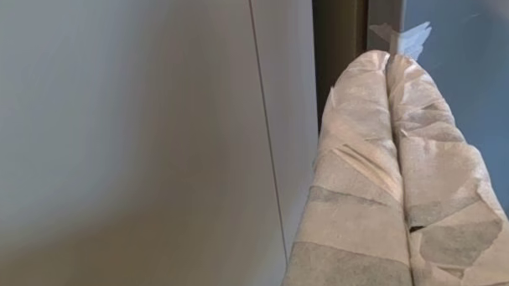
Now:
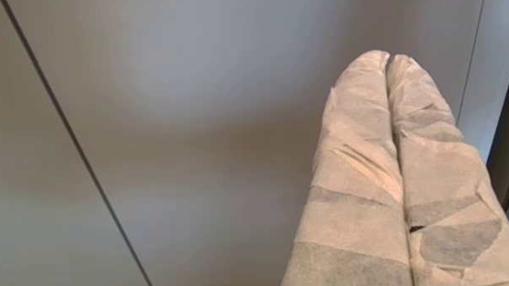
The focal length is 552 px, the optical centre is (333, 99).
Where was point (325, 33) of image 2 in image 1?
[47, 117]
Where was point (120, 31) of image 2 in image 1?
out of view
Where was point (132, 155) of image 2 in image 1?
out of view
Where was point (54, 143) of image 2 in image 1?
out of view
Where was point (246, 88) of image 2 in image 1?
out of view
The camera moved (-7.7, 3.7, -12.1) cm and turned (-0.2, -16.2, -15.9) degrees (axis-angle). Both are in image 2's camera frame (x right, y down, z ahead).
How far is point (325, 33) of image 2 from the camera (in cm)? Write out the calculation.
Same point in image 1: (47, 117)
Lens distortion: small
Corrected for the turn = (47, 117) rotated by (0.2, 16.2, 15.9) degrees = (228, 62)
Shift in x = 228 - 325 = -97 px
Pixels from centre = 228 - 333 = -105 px
Depth = (focal length · move right - pixels from centre · move ahead) / shift = (552 · (-7.7) - (-105) · (-12.1)) / (-97) = (-4250.4 - 1270.5) / (-97) = -5520.9 / (-97) = 56.9 cm
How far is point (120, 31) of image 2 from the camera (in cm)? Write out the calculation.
Same point in image 1: out of view, so can't triangulate
Depth by eye ≈ 48.7 cm
